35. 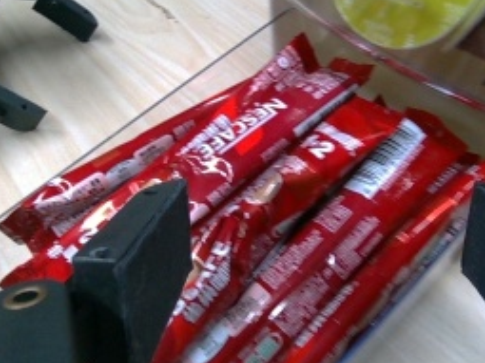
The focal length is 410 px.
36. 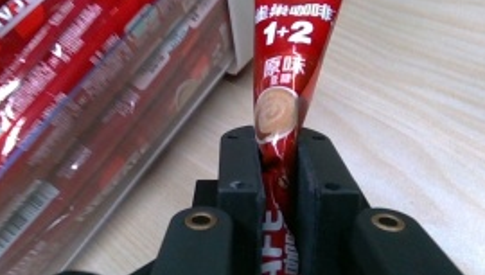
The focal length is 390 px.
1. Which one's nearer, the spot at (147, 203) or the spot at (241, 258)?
The spot at (241, 258).
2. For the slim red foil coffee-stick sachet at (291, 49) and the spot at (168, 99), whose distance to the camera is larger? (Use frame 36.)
The spot at (168, 99).
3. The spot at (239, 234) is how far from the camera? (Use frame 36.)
Approximately 7.1 cm.
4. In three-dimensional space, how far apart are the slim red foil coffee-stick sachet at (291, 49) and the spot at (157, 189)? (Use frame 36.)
Approximately 10.7 cm.
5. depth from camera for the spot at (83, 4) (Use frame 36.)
Approximately 12.8 cm.
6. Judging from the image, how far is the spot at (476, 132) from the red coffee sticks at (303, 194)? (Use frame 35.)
Approximately 6.6 cm.
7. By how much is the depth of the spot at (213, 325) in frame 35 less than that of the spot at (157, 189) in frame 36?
4.3 cm.
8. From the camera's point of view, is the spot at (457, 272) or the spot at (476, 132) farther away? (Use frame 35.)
The spot at (457, 272).
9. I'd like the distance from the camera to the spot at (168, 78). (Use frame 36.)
Approximately 14.5 cm.
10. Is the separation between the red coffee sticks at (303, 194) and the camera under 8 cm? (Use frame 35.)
No.
